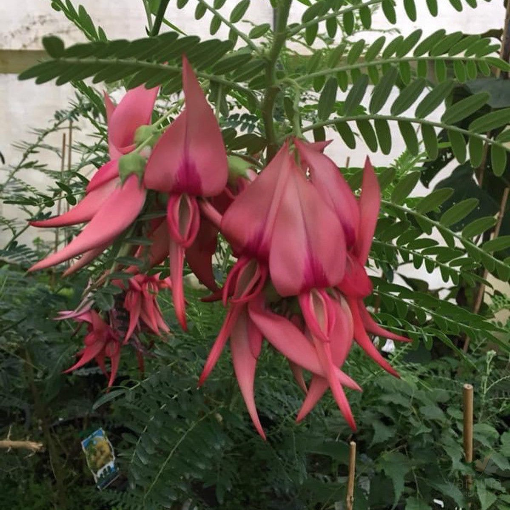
- Measure the width of the green stem @ column 382, row 63 from the image.
- 2 mm
- For a 50 mm opening, is the pink flower @ column 186, row 174 narrow enough?
(a) Yes
(b) No
- (a) Yes
- Figure out the length of the pink flower @ column 186, row 174.
(a) 55 mm
(b) 110 mm
- (b) 110 mm
- Tell me how far it is between the pink petal with white center @ column 305, row 240 and the green stem @ column 382, row 63.
(a) 316 mm
(b) 170 mm
(c) 92 mm
- (b) 170 mm
